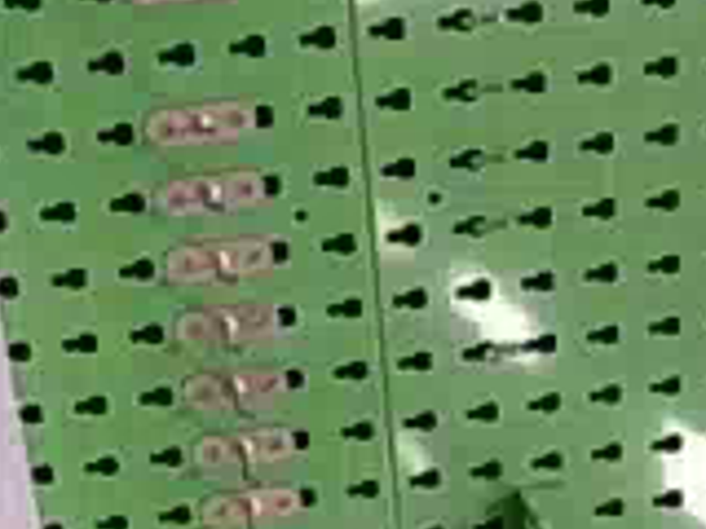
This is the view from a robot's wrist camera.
Operator: Is pixel (112, 165) farther from the camera than pixel (624, 460)? (Y/N)
Robot: N
Operator: From the camera, how far is pixel (319, 160)? Reply in plain English.
Robot: It's about 68.6 centimetres away.
Operator: Give an estimate of the distance between pixel (536, 112) and pixel (112, 165). Reply in plain English.
Robot: roughly 30.7 centimetres
Operator: What is the depth value of pixel (536, 112)? Reply in plain English.
Robot: Roughly 70.7 centimetres.
